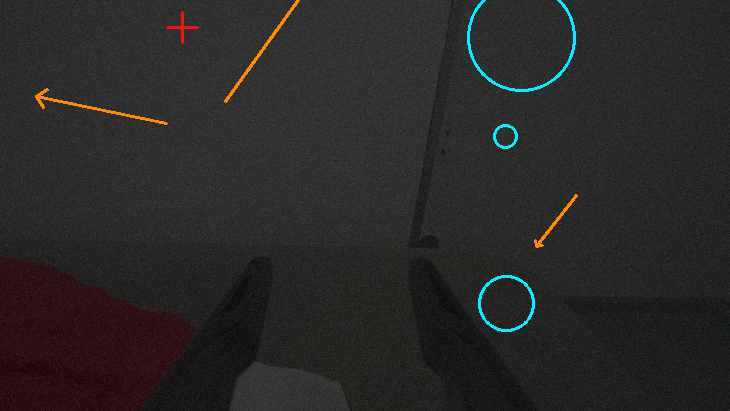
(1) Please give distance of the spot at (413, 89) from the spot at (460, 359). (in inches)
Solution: 20.1 inches
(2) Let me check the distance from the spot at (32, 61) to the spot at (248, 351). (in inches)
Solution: 24.1 inches
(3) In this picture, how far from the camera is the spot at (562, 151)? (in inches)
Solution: 27.1 inches
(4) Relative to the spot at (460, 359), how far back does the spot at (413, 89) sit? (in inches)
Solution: 18.2 inches
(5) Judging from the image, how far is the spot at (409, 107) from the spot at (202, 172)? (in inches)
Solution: 13.7 inches
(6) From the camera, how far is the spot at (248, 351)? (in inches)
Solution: 3.2 inches
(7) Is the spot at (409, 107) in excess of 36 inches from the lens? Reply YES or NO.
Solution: NO
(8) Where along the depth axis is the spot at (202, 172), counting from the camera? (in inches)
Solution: 21.7 inches
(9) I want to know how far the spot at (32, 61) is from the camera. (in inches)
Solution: 17.2 inches
